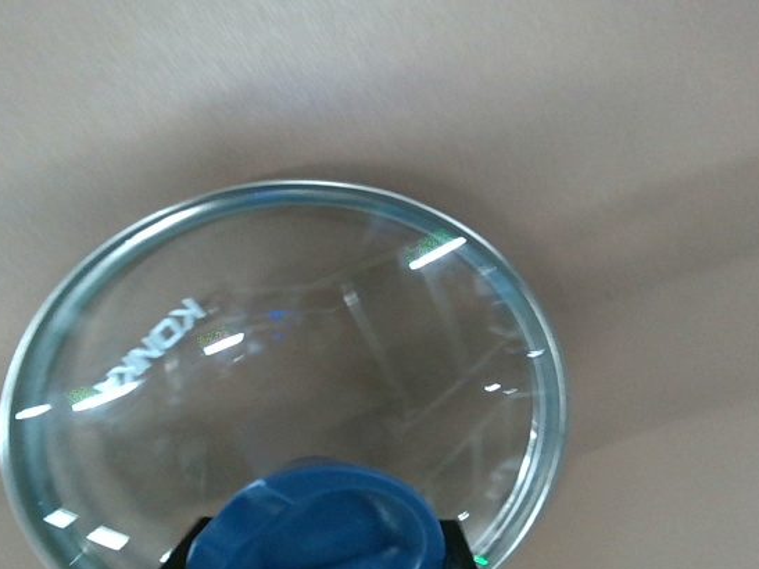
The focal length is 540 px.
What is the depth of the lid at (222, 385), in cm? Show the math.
Actual size ≈ 17.5 cm
Endpoints: (1, 399), (559, 364)
Size in the image = √((559 − 1)² + (399 − 364)²) = 559 px
Distance = focal length × actual size / size in the image = 540 × 17.5 / 559 = 16.9 cm
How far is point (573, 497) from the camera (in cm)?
19.9
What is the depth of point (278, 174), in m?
0.15
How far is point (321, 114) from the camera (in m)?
0.14
